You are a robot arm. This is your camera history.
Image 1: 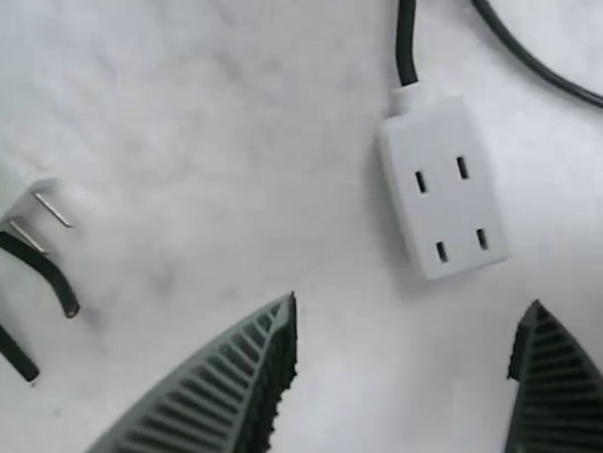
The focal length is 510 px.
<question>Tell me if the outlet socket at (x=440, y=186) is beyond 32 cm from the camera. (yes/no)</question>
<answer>no</answer>
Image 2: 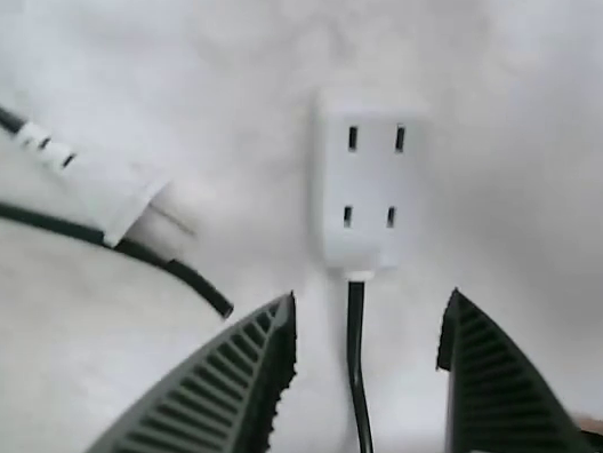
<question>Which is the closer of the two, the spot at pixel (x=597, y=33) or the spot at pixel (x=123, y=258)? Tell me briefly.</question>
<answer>The spot at pixel (x=597, y=33), by the look of it.</answer>
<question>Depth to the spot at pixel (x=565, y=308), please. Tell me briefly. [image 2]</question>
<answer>Roughly 18.1 cm from the viewpoint.</answer>
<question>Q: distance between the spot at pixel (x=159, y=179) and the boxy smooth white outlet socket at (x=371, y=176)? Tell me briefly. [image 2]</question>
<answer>roughly 6.4 cm</answer>
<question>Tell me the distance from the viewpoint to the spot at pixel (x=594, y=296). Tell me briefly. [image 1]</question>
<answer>Somewhere near 16.8 cm.</answer>
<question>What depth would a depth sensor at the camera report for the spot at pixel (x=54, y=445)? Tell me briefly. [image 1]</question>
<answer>20.1 cm.</answer>
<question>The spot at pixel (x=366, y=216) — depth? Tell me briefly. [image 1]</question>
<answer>Roughly 16.8 cm from the viewpoint.</answer>
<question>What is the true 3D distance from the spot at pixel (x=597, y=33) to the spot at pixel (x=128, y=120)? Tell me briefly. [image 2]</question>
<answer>Around 13.2 cm.</answer>
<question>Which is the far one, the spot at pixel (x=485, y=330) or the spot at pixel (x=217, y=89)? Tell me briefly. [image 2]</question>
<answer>The farther one is the spot at pixel (x=217, y=89).</answer>
